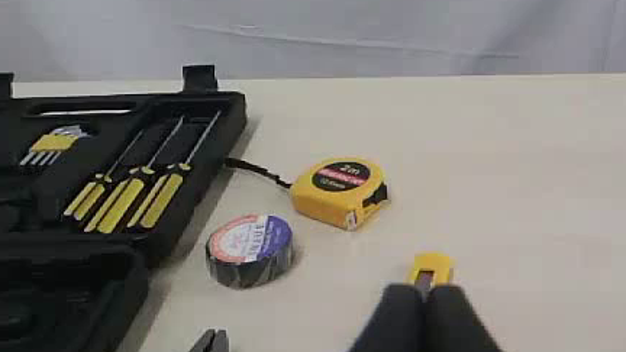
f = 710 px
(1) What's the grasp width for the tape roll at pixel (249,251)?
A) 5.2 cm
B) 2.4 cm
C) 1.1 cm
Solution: A
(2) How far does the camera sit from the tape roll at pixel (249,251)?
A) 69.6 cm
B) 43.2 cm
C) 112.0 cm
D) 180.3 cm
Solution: B
